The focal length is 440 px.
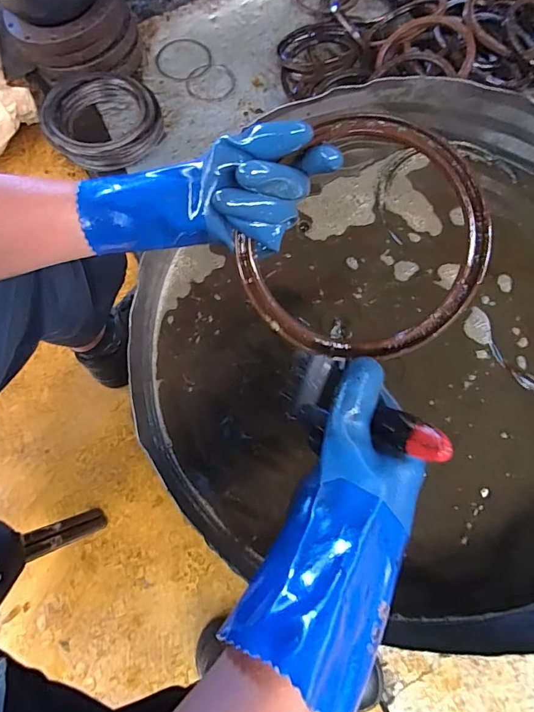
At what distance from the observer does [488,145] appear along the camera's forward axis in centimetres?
52.7

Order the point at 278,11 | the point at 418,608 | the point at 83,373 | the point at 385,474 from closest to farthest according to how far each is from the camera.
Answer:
1. the point at 385,474
2. the point at 418,608
3. the point at 83,373
4. the point at 278,11

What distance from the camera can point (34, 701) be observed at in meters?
0.38

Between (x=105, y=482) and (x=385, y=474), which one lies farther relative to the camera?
(x=105, y=482)

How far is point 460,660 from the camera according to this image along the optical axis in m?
0.70

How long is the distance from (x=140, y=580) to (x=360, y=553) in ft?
1.82

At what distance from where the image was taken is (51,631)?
70.7 cm

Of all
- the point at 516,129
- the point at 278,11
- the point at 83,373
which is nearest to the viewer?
the point at 516,129

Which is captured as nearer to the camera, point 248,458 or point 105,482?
point 248,458

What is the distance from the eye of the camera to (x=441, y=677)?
0.69m

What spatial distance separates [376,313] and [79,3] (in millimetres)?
824

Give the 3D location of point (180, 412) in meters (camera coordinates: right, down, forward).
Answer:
(-0.095, 0.056, 0.477)

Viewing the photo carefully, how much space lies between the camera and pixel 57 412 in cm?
77.8

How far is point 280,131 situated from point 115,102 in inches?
29.53

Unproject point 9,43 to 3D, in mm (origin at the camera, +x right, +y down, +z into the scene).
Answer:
(-606, -733, 906)

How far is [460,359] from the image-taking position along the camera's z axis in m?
0.49

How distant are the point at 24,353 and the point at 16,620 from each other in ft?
1.60

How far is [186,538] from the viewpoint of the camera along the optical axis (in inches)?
28.79

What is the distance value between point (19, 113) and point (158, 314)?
2.196 ft

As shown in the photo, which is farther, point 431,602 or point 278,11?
point 278,11

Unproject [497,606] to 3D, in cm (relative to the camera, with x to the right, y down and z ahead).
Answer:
(20.6, 22.0, 44.1)

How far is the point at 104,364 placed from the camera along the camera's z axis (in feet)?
2.33

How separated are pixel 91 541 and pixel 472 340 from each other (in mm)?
641
